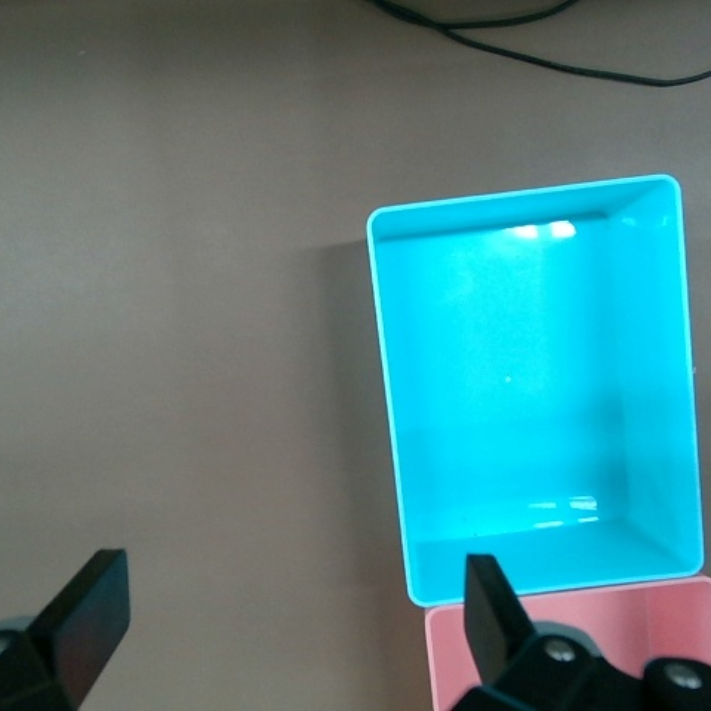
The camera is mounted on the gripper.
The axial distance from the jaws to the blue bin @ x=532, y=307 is 378 mm.
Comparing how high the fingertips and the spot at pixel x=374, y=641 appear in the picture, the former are higher.
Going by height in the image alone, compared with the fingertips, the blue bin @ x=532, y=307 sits higher.
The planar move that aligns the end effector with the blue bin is 194 mm to the right and 63 mm up.
